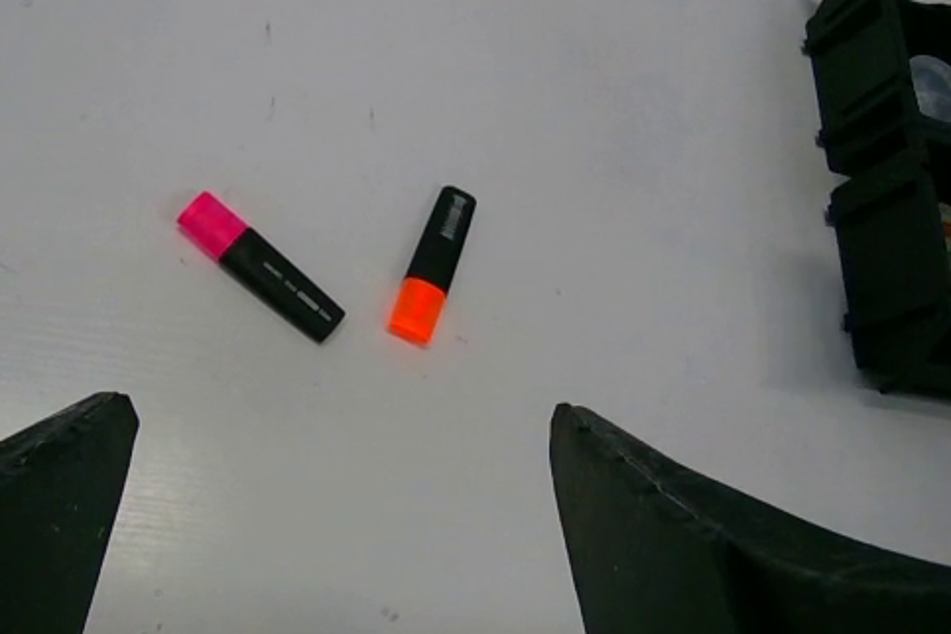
> By how much should the gripper move forward to bring its tips level with the orange-ended marker near (422,294)? A rough figure will do.
8 inches
